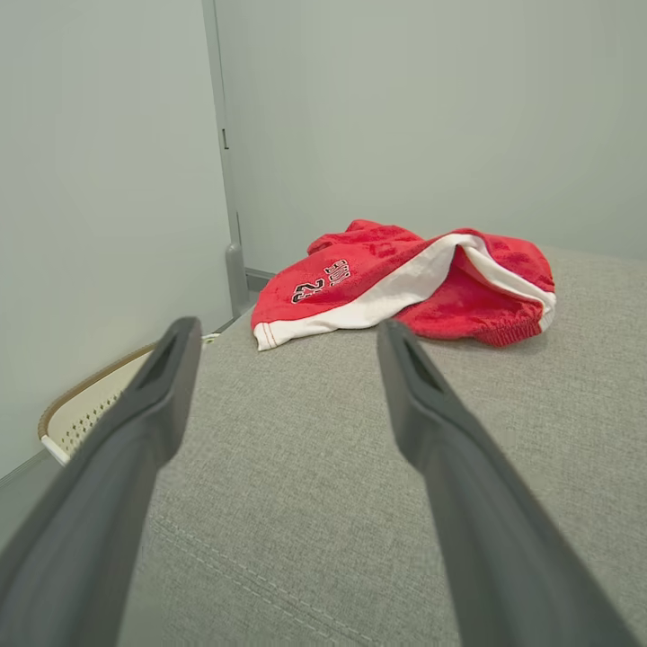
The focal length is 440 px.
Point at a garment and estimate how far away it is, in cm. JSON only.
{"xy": [465, 284], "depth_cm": 33.9}
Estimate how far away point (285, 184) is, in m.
1.008
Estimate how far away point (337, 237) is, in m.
0.523
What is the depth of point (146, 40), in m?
0.616
